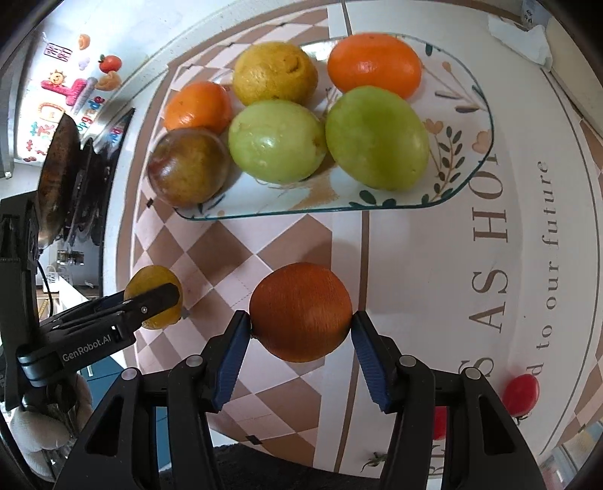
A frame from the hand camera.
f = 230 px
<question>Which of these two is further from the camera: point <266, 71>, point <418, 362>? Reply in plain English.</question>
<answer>Point <266, 71> is further.</answer>
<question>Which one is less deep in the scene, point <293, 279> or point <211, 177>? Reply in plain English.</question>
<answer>It's point <293, 279>.</answer>
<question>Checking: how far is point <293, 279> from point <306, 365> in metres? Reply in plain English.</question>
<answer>Just about 0.092 m.</answer>
